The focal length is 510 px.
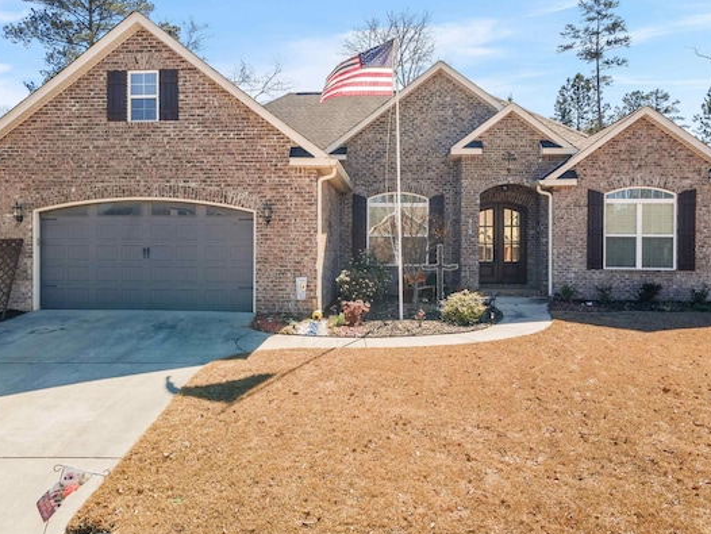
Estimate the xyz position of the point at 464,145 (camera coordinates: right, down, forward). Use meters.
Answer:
(2.80, -3.15, 13.22)

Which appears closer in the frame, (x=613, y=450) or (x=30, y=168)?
(x=613, y=450)

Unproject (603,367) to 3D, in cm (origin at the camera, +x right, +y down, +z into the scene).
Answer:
(351, 141, 750)

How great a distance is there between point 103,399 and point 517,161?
36.9ft

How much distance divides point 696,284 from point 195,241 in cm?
1182

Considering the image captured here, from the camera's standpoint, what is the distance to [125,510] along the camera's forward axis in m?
3.81

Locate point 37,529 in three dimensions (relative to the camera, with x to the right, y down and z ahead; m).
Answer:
(-2.29, 1.88, 3.61)

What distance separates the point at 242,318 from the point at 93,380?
3.74 meters

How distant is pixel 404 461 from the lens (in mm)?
4546

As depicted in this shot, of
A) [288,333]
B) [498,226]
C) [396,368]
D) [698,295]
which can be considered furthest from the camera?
[498,226]

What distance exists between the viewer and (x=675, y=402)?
6204 mm

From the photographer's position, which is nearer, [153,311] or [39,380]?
[39,380]

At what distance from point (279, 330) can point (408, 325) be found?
258 centimetres

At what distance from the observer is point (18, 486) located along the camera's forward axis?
4141 mm

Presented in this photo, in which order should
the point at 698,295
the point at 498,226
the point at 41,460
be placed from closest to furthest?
the point at 41,460 → the point at 698,295 → the point at 498,226

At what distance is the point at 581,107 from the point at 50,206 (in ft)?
100

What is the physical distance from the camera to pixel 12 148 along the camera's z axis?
1020 centimetres

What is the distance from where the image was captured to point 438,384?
6.61 metres

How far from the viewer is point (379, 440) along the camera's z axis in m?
4.96

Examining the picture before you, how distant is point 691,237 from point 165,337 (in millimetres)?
12141

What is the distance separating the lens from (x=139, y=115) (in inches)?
406

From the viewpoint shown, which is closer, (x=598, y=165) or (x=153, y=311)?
(x=153, y=311)

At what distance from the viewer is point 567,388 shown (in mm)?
6583
